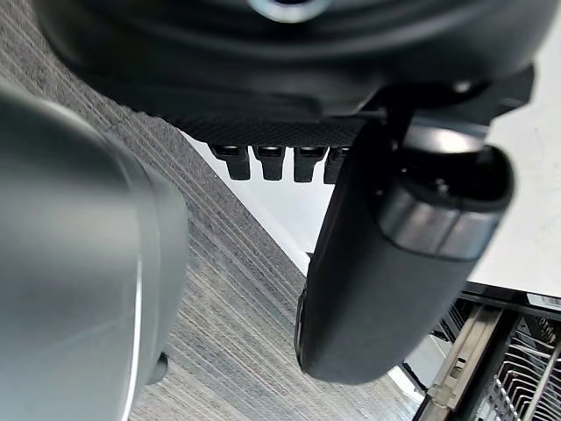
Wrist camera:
Pixel (x=245, y=226) is at a depth of 59cm.
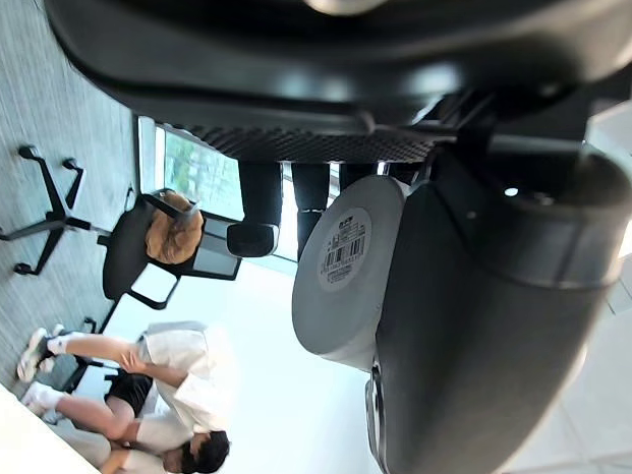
Pixel (x=11, y=133) is at a depth of 114cm.
